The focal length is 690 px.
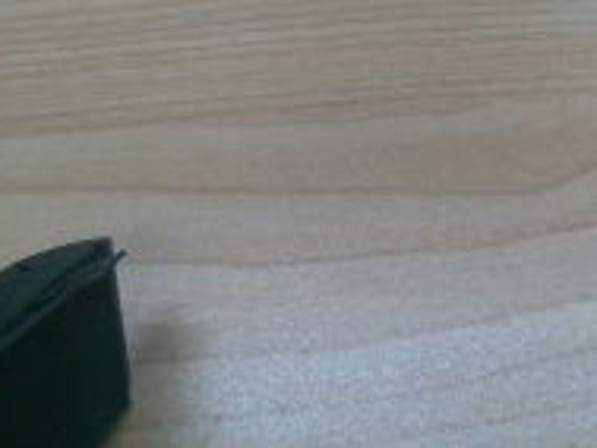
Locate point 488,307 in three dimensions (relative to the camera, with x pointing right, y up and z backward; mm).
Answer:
(28, -12, -99)

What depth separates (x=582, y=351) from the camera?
3.71 inches

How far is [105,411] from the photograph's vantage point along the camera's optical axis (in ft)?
0.276

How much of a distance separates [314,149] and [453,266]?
0.031 m

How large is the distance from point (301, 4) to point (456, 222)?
53mm

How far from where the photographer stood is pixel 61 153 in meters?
0.120

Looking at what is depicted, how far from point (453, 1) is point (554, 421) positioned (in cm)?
7.8

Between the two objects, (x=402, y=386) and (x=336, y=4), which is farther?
(x=336, y=4)

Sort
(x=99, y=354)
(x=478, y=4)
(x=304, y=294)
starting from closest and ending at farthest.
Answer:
(x=99, y=354)
(x=304, y=294)
(x=478, y=4)

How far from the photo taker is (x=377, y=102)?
117 millimetres

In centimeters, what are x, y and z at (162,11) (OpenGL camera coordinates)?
(-2.5, 4.0, -13.2)

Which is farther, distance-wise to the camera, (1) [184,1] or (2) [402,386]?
(1) [184,1]

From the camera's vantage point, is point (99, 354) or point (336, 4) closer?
point (99, 354)

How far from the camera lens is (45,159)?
120 mm

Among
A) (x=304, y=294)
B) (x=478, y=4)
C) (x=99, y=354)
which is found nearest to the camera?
(x=99, y=354)

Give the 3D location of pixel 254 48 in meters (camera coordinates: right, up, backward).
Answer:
(-0.008, 0.032, -0.126)

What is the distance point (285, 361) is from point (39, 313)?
38 millimetres

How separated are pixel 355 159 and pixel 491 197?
0.076 feet

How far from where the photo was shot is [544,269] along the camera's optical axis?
0.100m

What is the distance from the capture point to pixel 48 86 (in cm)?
12.7

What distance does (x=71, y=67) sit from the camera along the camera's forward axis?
12.8 cm

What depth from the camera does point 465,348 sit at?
9.7 cm

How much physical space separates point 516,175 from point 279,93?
0.043 m
